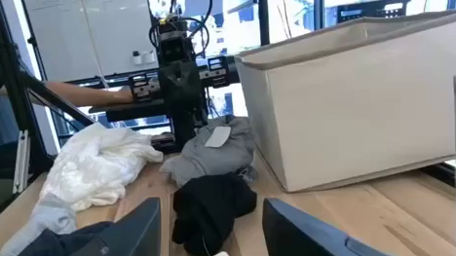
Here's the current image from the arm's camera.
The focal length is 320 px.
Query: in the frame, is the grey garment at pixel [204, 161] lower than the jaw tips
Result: No.
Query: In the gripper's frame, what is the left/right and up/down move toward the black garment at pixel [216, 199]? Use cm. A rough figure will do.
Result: Right by 2 cm, down by 14 cm.
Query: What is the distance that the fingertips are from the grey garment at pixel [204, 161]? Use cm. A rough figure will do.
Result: 42 cm.
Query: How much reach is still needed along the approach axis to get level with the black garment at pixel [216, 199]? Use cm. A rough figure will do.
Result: 27 cm.
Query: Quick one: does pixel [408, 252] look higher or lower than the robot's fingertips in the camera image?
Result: Lower.
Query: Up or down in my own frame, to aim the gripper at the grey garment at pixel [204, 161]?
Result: Down.
